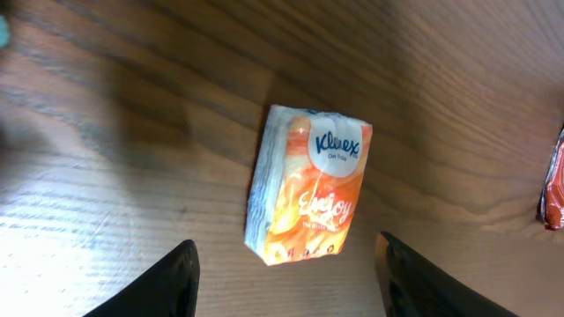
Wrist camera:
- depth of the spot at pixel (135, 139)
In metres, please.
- Approx. 0.120 metres
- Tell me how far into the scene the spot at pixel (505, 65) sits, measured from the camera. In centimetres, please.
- Approx. 24.4 centimetres
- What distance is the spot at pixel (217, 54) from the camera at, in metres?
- Approx. 0.128 metres
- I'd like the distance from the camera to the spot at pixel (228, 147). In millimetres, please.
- Approx. 141 millimetres
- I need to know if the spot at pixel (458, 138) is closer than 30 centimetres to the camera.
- Yep
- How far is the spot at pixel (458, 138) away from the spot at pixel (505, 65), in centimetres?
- Approx. 7.9 centimetres
